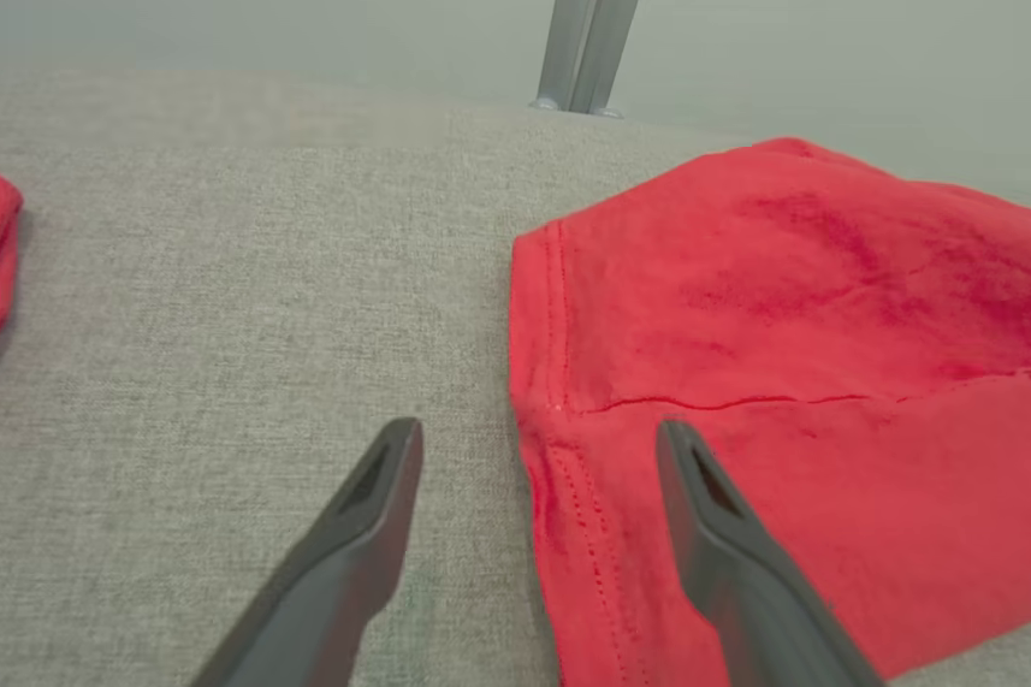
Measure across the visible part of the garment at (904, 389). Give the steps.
Actual size ≈ 15.0 cm
Endpoints: (866, 166), (950, 654)
Apparent size = √((950 − 866)² + (654 − 166)²) = 495 px
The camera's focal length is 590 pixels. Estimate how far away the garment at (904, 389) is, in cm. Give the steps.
Distance = focal length × actual size / apparent size = 590 × 15.0 / 495 = 17.9 cm
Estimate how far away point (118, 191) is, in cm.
20.8
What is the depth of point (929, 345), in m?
0.192
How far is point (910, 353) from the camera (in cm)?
18.9
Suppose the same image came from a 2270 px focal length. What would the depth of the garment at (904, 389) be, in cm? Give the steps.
Distance = focal length × actual size / apparent size = 2270 × 15.0 / 495 = 68.8 cm
